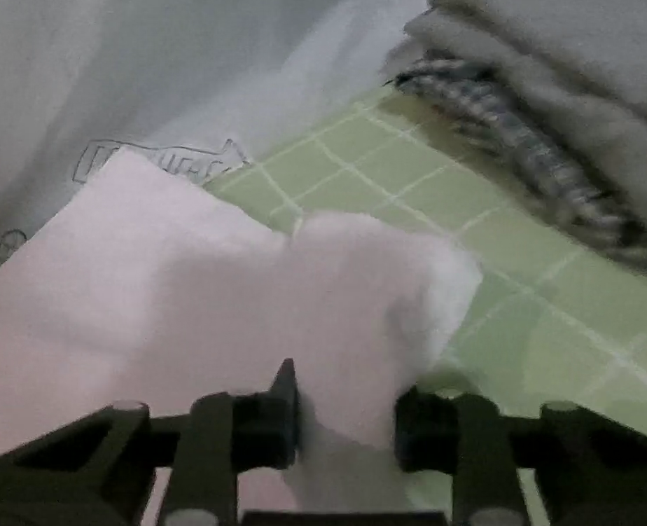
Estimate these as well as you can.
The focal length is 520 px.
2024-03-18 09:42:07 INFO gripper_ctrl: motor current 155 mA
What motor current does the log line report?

The log line reports a motor current of 155 mA.

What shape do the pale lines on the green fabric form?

Squares in a grid

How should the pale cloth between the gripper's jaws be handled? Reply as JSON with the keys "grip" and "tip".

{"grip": "gentle pinch on the bunched fold", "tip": "lift slowly so the fabric does not slip or drag the cloth beneath it"}

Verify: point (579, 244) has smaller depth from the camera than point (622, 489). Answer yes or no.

no

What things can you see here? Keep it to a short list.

Pale cloth, green checked fabric, grey folded cloth, dark checked cloth, white sheeting, black gripper

